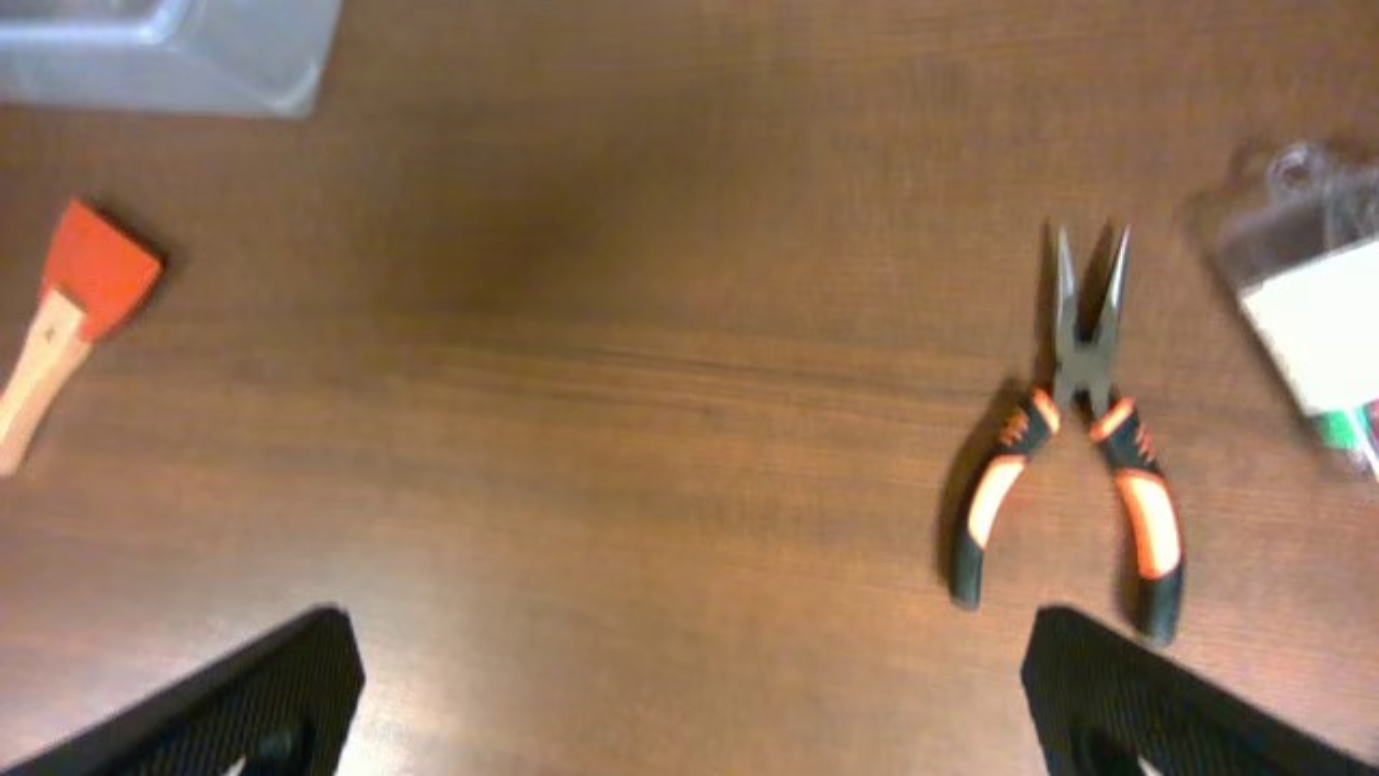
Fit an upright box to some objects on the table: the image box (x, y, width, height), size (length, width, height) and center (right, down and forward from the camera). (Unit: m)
1. needle nose pliers: [950, 228, 235, 417], [0.154, 0.081, 0.018], [0.155, 0.015, 0.284] m

